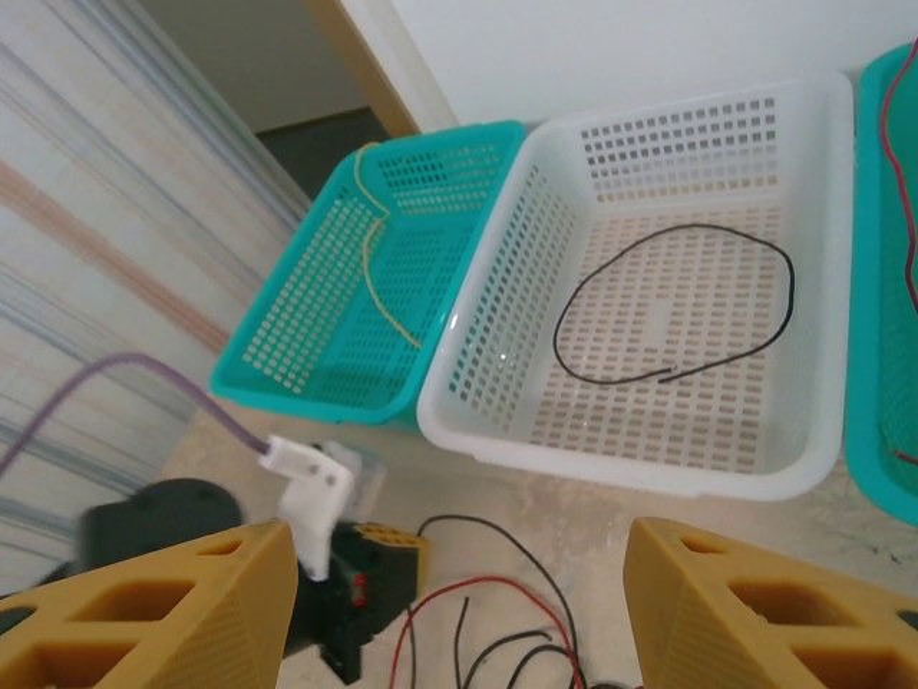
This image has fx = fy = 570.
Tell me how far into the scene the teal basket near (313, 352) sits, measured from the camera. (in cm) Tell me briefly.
It's roughly 65.5 centimetres from the lens.
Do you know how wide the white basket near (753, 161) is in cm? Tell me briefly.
26.7 centimetres or so.
